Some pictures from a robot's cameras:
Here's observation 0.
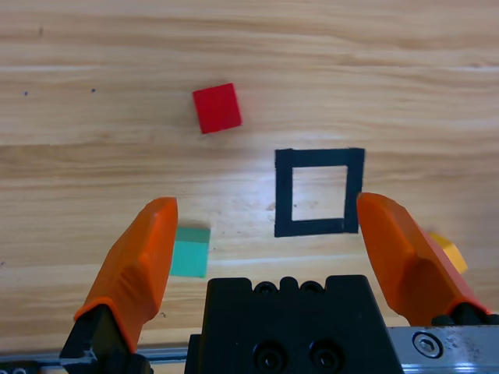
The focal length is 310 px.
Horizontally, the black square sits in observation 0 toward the right.
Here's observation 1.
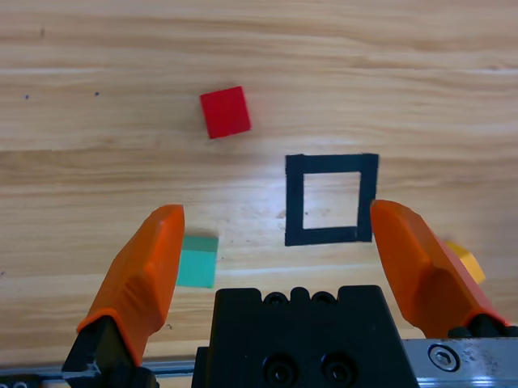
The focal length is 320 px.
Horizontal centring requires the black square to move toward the left.
